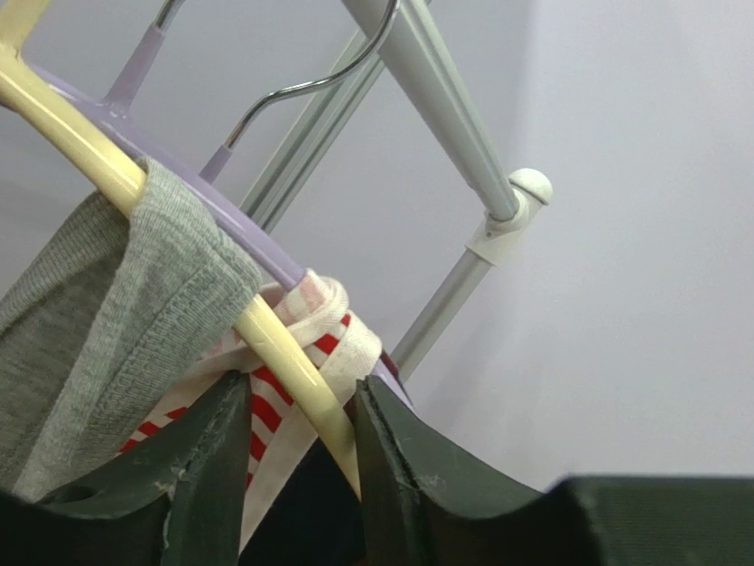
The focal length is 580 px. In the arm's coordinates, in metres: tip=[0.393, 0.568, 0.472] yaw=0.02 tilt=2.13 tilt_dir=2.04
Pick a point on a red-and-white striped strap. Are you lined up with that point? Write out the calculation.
Red-and-white striped strap: at (326, 315)
Spot straight below the gripper: (300, 390)
Gap right in the image ≈ -0.005 m (measured in the arm's xy plane; from this camera angle, the point appears right of the landing spot)
Gap up in the image ≈ 0.000 m
Image right, in the arm's axes = (cos(yaw), sin(yaw)) = (cos(0.02), sin(0.02)) = (1.000, 0.020)
Image up, in the arm's axes = (-sin(yaw), cos(yaw)) = (-0.020, 1.000)
Move = gap right · image right + gap up · image up = -0.005 · (1.000, 0.020) + 0.000 · (-0.020, 1.000) = (-0.005, 0.000) m
Target = tip + move = (0.393, 0.568) + (-0.005, 0.000) = (0.388, 0.568) m
Distance to move = √((-0.005)² + 0.000²) = 0.005 m
Lined up (within 0.02 m)? 0.005 < 0.02, so yes
